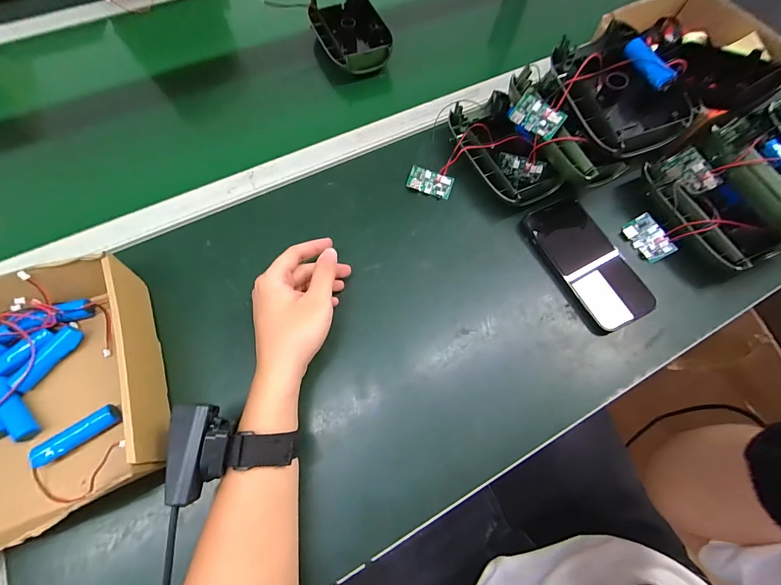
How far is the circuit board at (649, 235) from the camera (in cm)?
41.5
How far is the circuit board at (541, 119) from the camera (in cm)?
38.5
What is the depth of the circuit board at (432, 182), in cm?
44.4
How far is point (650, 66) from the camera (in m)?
0.36
